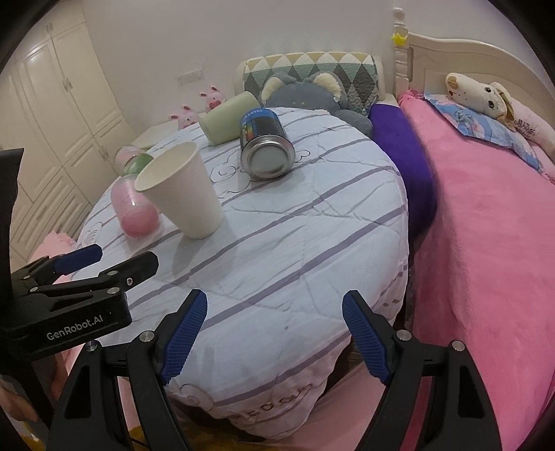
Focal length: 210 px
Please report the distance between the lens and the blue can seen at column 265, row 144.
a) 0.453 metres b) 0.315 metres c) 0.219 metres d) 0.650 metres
c)
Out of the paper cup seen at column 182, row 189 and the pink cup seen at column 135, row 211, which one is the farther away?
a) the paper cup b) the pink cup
b)
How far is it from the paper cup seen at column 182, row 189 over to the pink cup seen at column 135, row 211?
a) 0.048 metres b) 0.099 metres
b)
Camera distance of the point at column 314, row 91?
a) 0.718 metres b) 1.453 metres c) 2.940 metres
a)
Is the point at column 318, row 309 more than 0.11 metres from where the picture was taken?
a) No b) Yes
b)
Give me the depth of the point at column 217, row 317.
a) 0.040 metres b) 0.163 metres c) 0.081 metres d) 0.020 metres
b)
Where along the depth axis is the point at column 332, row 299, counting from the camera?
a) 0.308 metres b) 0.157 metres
b)
